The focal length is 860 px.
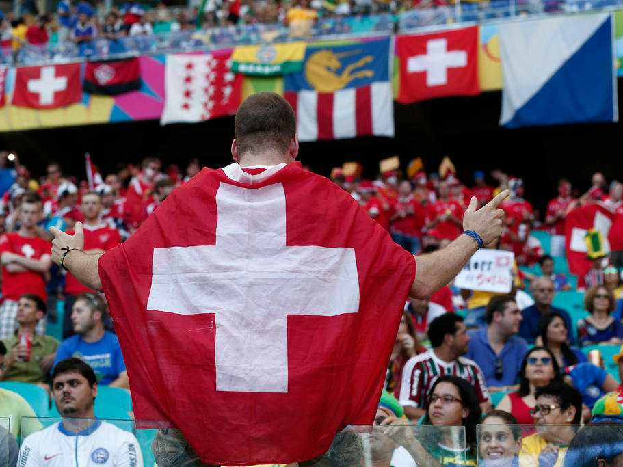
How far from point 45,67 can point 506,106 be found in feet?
30.5

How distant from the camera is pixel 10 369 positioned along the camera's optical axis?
6789 mm

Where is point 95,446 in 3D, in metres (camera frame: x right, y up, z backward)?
(-0.76, -0.75, -3.04)

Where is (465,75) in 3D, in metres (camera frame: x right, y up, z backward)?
(2.69, 2.76, -15.05)

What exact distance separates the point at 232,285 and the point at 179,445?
556 mm

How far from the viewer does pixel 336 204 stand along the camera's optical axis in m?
2.84

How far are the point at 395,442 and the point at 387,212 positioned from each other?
33.8ft

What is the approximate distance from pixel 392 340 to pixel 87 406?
8.59 feet

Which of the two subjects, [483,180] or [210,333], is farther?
[483,180]

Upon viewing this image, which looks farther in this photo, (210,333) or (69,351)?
(69,351)

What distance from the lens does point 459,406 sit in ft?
16.6

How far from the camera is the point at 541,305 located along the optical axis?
8175mm

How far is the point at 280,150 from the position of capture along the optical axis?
9.57 ft

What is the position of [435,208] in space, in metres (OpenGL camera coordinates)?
(1.81, 0.37, -12.52)

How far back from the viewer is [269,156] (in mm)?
2901

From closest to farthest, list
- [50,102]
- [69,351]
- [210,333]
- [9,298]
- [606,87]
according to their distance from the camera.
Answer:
[210,333], [69,351], [9,298], [606,87], [50,102]

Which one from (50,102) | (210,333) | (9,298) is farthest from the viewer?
(50,102)

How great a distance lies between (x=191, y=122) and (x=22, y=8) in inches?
385

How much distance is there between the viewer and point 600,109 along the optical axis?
556 inches

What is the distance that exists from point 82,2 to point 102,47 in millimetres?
3357

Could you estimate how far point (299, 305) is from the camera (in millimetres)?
2727

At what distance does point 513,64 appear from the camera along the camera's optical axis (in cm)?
1475

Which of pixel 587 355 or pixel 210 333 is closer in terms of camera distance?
pixel 210 333
